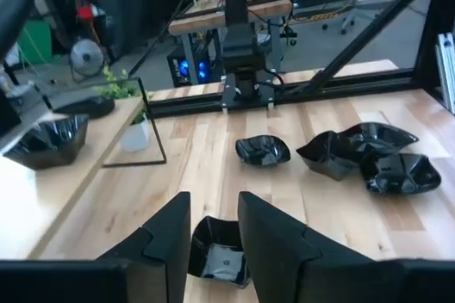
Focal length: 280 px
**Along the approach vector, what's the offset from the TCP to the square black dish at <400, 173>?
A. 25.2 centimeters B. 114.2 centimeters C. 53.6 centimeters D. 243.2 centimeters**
A.

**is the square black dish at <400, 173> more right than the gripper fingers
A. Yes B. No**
A.

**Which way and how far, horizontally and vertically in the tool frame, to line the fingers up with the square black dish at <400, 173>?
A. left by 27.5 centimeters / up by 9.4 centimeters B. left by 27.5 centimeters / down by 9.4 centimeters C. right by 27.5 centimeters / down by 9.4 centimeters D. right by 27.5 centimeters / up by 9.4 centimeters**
C.

